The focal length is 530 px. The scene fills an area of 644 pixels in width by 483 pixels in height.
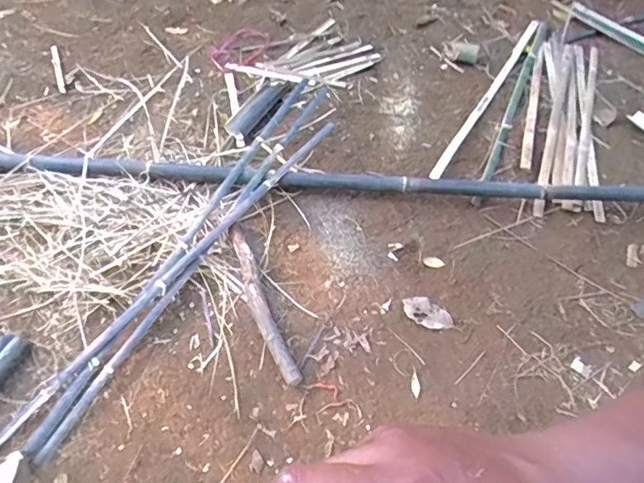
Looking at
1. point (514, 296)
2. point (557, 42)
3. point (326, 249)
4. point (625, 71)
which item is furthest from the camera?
point (557, 42)

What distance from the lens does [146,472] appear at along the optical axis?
4.357ft

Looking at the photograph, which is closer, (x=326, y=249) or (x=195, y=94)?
(x=326, y=249)

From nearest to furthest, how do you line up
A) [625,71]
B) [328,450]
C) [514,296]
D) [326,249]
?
[328,450] < [514,296] < [326,249] < [625,71]

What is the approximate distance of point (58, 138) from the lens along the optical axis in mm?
2034

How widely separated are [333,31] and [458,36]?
1.795 ft

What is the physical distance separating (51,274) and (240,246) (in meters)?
0.582

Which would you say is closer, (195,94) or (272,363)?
(272,363)

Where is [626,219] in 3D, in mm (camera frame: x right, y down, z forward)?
(873, -64, 1526)

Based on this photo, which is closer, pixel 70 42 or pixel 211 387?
pixel 211 387

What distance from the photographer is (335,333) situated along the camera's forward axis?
1503 millimetres

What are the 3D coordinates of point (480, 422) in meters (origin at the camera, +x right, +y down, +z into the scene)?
(0.399, 0.454, 1.338)

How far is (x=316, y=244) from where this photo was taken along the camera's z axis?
168.9 cm

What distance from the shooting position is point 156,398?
4.726ft

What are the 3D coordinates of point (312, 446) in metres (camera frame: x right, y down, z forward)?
(-0.025, 0.518, 1.341)

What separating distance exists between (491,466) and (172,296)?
1.485 meters

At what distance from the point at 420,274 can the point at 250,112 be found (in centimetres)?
93.9

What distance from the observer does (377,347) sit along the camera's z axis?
1.474 meters

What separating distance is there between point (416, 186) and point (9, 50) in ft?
6.473

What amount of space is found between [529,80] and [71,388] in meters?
1.894

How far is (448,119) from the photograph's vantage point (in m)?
1.928

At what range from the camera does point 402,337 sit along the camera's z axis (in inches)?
58.61

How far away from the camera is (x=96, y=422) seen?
141.2cm
